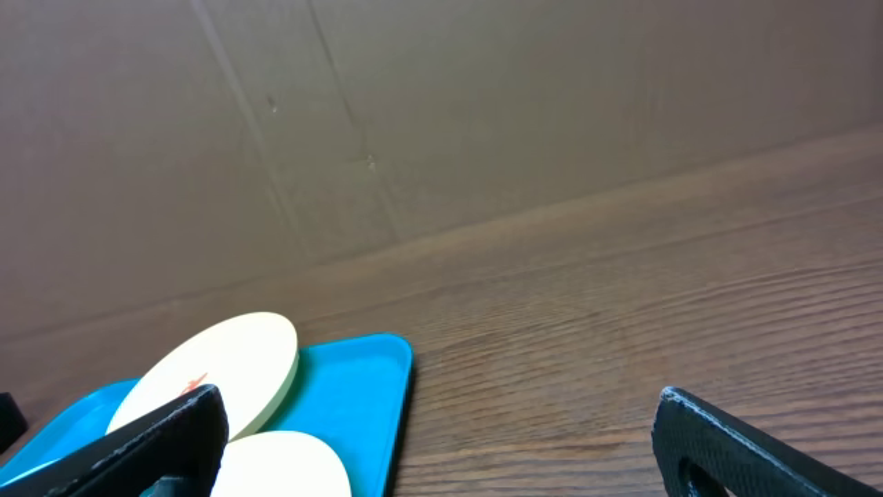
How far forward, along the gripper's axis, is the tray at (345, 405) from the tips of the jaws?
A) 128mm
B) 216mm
B
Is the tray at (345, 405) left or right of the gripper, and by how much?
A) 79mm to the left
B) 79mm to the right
A
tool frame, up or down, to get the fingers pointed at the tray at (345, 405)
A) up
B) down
B
